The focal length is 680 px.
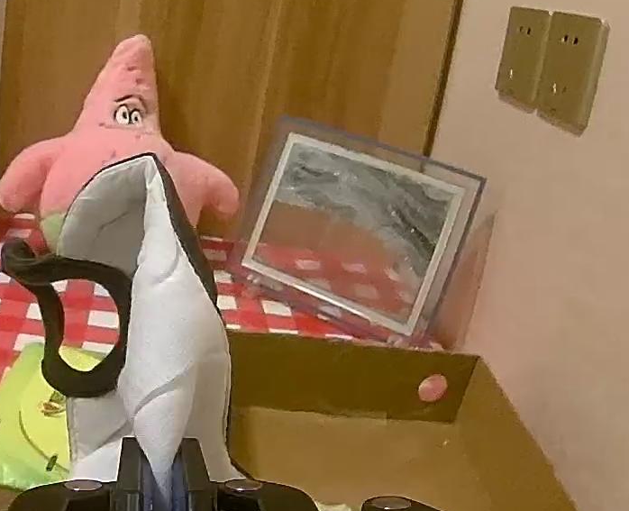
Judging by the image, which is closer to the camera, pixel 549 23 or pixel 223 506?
pixel 223 506

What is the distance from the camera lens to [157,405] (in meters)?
0.141

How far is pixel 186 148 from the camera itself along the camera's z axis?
763mm

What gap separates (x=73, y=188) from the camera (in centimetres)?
60.4

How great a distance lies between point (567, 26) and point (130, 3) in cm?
45.6

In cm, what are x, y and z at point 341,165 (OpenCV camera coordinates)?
(2.9, -8.8, 66.3)

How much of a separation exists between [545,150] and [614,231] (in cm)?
12.9

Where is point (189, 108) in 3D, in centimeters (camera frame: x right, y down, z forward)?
(-13.8, -16.8, 74.6)

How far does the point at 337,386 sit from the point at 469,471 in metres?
0.122

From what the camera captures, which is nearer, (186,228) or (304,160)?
(186,228)

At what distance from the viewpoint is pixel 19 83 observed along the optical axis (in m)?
0.697

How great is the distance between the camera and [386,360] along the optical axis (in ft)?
1.670

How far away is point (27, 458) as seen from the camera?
27.7 cm

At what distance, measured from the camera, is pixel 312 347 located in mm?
491

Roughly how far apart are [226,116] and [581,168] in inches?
16.32

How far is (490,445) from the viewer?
47.9 centimetres

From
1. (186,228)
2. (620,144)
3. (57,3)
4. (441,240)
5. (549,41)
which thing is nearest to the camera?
(186,228)

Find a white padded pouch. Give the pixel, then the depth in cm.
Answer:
[174, 320], 14.7 cm
